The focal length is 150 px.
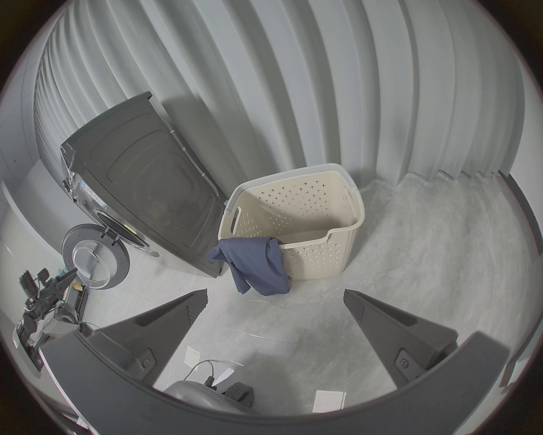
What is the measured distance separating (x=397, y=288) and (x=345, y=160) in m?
0.62

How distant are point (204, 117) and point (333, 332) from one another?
3.519 ft

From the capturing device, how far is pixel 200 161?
712 millimetres

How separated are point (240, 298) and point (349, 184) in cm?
62.4

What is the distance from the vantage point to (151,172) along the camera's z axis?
1.376 feet

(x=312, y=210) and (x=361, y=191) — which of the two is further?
(x=361, y=191)

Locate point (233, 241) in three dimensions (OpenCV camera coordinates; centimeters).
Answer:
(-9.5, 5.9, 35.2)

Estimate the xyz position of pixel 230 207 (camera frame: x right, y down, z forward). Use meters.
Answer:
(-0.137, -0.033, 0.473)

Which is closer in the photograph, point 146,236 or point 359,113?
point 146,236

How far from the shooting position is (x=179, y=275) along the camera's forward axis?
2.648ft

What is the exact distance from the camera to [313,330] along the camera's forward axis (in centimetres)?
43.6

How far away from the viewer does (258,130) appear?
0.65 meters

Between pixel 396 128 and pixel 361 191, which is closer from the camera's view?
pixel 396 128

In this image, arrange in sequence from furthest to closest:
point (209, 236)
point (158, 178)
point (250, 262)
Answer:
point (209, 236)
point (158, 178)
point (250, 262)

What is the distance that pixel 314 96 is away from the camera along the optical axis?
435 mm

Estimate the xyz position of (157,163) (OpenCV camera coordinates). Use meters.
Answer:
(-0.424, -0.197, 0.438)

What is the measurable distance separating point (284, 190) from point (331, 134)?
1.124 feet

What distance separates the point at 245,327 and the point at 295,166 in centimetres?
77.7

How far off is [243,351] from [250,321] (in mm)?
129

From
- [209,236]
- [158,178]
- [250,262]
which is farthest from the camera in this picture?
[209,236]

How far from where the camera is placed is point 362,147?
0.56m

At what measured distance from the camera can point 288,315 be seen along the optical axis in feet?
1.64

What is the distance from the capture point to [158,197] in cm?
44.5
